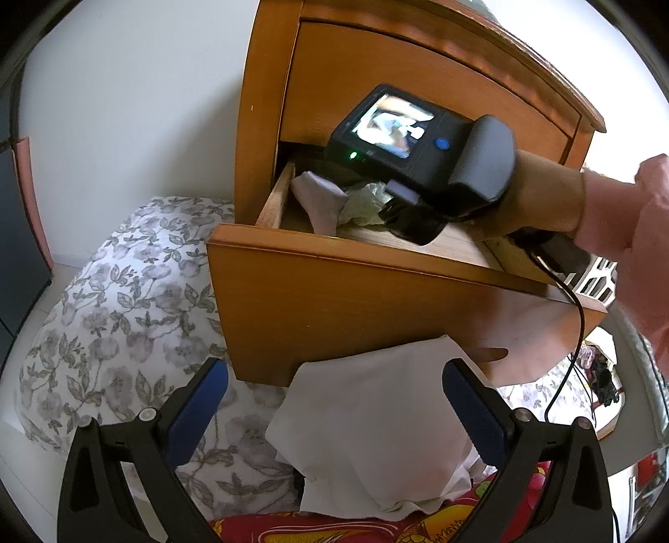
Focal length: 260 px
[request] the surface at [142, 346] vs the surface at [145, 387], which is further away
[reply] The surface at [142, 346].
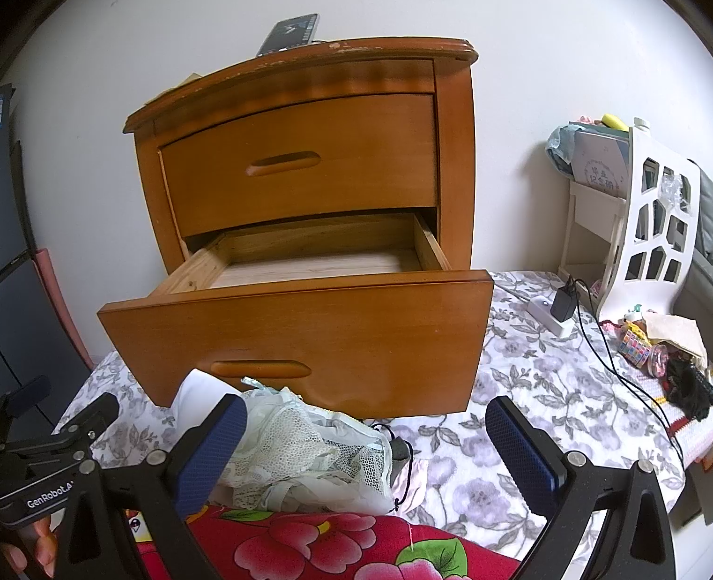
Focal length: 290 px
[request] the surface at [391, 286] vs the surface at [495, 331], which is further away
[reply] The surface at [495, 331].
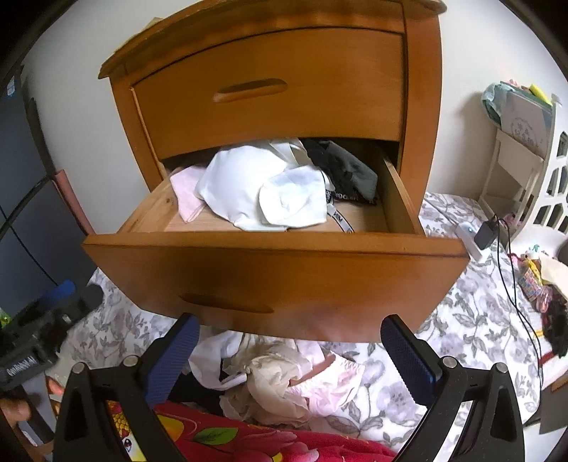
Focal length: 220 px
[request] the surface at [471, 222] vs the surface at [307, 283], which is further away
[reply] The surface at [471, 222].
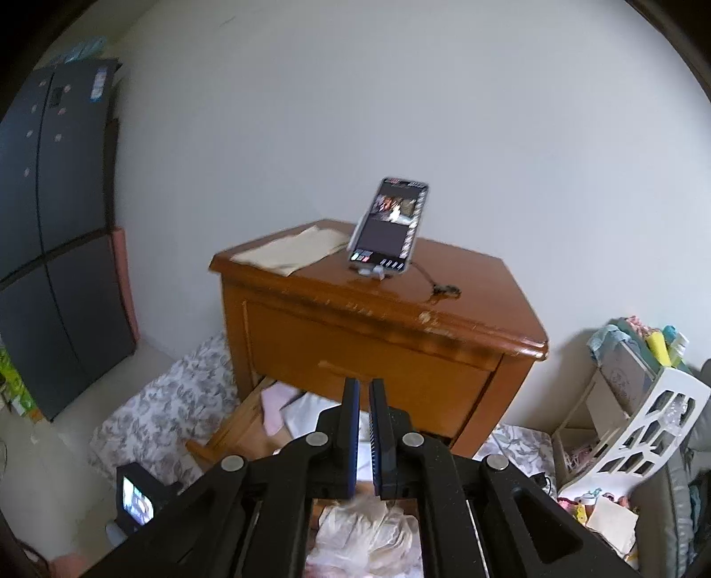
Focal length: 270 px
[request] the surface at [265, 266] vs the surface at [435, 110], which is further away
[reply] The surface at [435, 110].
